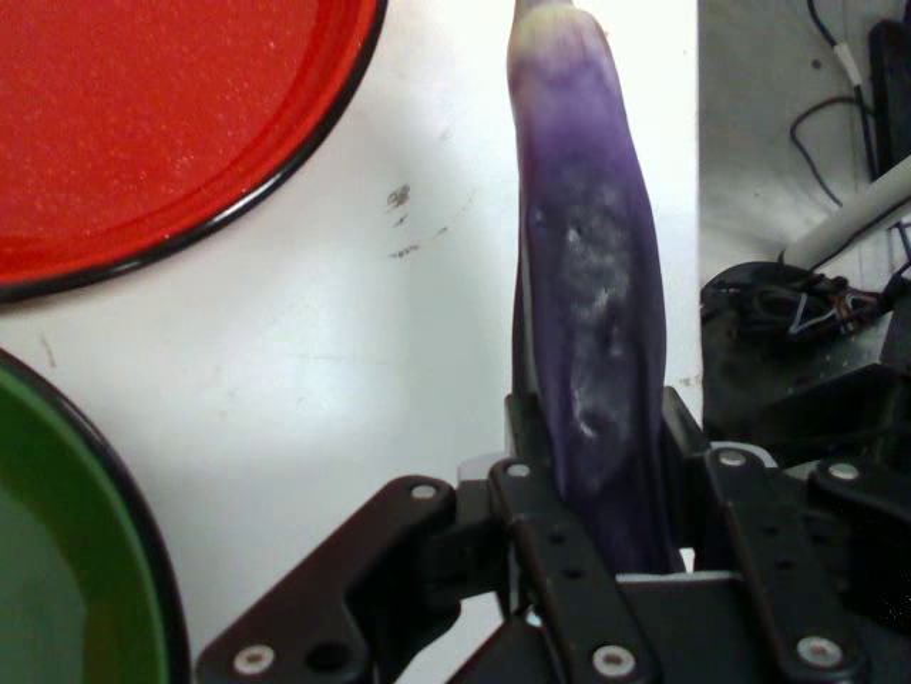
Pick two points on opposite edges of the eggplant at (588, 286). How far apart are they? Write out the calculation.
Actual span ~ 2.7 cm
Opposite edges: (525, 292), (661, 280)
Span in the image = sqrt((661 - 525)**2 + (292 - 280)**2) = 137 px
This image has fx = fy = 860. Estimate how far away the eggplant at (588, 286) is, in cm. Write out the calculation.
Depth = focal length * actual span / span in the image = 860 * 2.7 / 137 = 16.9 cm
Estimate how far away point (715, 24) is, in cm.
114.2
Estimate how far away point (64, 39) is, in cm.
27.3
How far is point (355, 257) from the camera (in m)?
0.28
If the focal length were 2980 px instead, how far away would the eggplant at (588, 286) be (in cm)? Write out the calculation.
Depth = focal length * actual span / span in the image = 2980 * 2.7 / 137 = 58.7 cm
